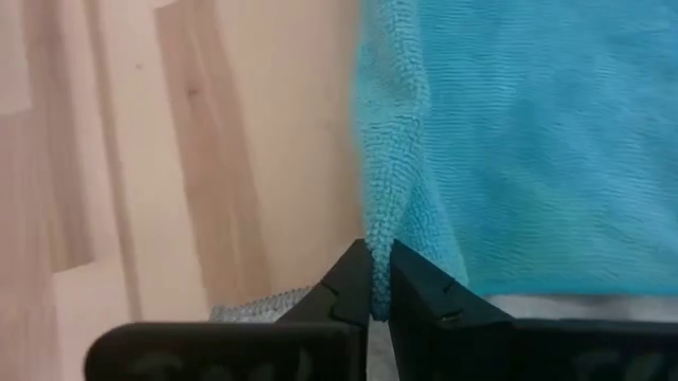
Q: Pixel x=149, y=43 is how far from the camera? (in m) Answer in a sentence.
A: Judging by eye, pixel x=149, y=43 is 0.200 m from the camera.
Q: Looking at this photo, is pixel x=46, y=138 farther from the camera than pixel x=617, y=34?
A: yep
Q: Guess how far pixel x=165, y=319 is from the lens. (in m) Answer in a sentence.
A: Pixel x=165, y=319 is at a depth of 0.175 m.
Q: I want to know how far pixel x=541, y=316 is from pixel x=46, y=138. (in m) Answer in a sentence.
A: From pixel x=541, y=316 to pixel x=46, y=138 it is 0.282 m.
